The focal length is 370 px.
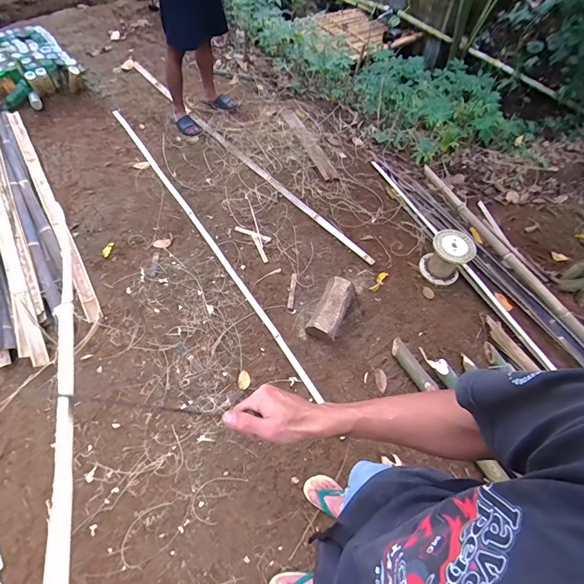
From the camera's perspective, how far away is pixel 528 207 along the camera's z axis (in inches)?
79.32

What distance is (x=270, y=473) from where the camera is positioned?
1366mm

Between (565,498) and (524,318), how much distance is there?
163.9 centimetres

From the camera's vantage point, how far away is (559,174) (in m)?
1.979

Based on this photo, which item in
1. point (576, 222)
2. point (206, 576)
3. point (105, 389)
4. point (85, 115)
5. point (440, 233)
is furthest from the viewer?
point (85, 115)

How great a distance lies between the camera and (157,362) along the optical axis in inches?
62.28

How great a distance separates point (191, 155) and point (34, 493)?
1.845m

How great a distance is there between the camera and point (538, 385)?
1.030 ft

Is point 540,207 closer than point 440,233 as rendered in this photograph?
No

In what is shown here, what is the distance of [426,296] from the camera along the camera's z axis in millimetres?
1744

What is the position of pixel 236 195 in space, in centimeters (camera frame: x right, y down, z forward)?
(-31.6, -54.5, 207.8)

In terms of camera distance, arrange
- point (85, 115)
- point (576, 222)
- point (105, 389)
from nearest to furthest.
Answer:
point (105, 389), point (576, 222), point (85, 115)

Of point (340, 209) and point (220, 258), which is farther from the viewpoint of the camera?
point (340, 209)

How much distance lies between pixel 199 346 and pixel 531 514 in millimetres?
1487

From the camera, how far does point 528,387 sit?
1.059 ft

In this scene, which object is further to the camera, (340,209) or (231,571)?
(340,209)

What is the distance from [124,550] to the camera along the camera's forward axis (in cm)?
125.9

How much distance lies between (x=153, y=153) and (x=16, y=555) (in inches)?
78.35

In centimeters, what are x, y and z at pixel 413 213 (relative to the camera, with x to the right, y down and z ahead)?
(66.2, -42.5, 199.9)

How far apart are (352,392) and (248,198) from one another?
1198 mm

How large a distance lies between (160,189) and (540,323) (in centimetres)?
200.3

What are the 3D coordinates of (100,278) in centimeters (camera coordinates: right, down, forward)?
(-92.1, -6.5, 177.1)

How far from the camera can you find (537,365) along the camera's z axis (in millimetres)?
1516
